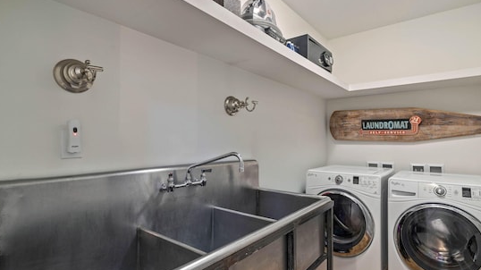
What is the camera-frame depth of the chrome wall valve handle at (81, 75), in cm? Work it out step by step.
Edge pixels: (52, 70), (103, 70)
Actual size across the line of sight ≈ 20.1 cm
Size in pixels = 103 − 52 = 51 px
Focal length ≈ 250 px
Depth = focal length × actual size / size in pixels = 250 × 20.1 / 51 = 98.5 cm
